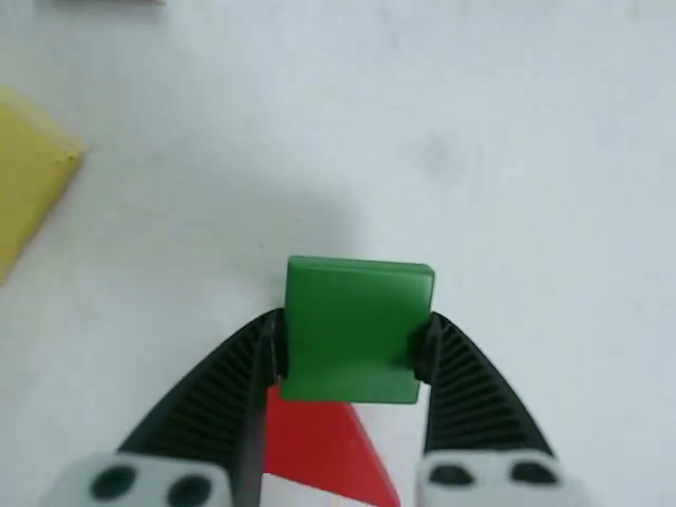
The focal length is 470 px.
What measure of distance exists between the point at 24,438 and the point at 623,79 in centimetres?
22.9

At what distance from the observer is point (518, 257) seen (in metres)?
0.143

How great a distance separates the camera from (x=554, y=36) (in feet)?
0.397

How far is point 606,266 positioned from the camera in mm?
143

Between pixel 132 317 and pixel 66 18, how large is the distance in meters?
0.087

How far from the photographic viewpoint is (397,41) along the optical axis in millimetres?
123

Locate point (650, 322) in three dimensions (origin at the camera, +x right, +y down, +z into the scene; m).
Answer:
(0.094, 0.021, 0.149)

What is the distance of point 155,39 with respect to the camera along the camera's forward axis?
0.124 meters

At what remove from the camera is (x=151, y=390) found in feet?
0.543

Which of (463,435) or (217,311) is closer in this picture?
(463,435)

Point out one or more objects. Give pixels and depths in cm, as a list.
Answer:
- green square (359,301): 11.9 cm
- red triangle (318,449): 16.5 cm

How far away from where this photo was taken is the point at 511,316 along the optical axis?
0.150 metres

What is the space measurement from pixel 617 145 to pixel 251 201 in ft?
0.337

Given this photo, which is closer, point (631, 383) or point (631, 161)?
point (631, 161)

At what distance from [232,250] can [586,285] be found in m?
0.108

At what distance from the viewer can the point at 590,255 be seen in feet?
0.467

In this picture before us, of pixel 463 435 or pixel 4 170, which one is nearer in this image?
pixel 463 435

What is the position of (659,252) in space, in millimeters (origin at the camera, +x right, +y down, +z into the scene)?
(91, 0, 141)
